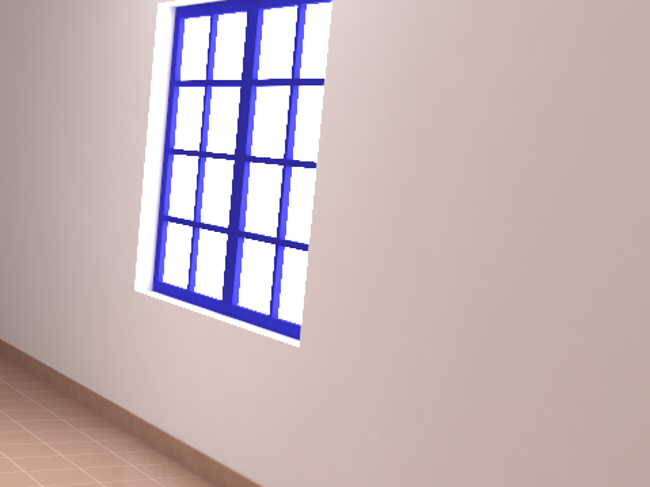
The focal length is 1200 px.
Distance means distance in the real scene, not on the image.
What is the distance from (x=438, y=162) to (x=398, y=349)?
0.67 metres

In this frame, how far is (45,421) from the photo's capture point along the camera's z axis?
6289mm

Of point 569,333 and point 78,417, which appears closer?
point 569,333

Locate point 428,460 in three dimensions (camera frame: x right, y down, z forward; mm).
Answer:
(342, 724, 3975)

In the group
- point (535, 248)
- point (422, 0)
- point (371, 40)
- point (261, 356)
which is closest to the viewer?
point (535, 248)

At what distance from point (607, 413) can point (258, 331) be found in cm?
213

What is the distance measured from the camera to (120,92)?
21.5 feet

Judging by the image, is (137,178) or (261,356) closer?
(261,356)

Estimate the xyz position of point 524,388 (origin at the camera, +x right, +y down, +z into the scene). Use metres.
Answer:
(0.60, 0.44, 3.57)

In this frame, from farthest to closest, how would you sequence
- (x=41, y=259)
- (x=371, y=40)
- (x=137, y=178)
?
(x=41, y=259), (x=137, y=178), (x=371, y=40)

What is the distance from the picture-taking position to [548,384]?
3474 mm

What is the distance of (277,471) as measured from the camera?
486 centimetres

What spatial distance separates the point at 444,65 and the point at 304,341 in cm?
129

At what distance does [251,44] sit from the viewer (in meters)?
5.47

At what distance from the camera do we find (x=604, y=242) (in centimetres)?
331

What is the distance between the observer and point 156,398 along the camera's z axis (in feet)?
19.5

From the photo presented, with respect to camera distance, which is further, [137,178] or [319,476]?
[137,178]

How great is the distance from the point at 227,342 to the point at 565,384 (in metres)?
2.20

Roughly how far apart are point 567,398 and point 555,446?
6.0 inches

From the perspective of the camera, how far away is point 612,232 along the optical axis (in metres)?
3.28

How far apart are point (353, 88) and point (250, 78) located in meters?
1.05

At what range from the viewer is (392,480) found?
415 cm

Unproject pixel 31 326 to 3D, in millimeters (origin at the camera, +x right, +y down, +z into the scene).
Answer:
(-1777, 513, 7623)
